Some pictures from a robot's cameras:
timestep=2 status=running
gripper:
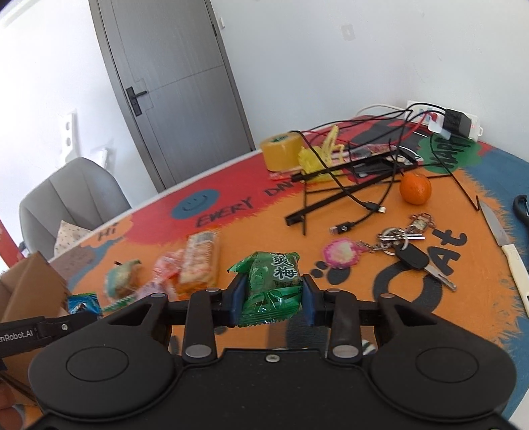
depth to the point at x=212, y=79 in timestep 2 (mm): 1692
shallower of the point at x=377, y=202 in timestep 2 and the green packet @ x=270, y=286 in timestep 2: green packet @ x=270, y=286 in timestep 2
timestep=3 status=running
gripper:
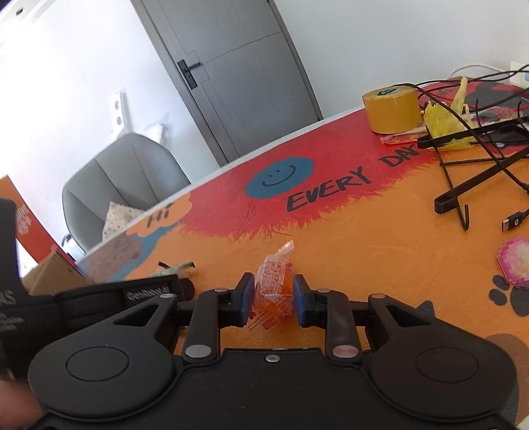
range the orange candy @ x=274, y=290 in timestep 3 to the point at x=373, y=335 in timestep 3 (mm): 63
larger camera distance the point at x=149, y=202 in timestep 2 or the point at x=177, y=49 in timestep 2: point at x=177, y=49 in timestep 2
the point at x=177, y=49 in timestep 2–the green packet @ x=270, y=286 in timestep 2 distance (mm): 1963
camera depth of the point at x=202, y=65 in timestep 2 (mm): 1610
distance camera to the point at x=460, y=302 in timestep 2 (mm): 158
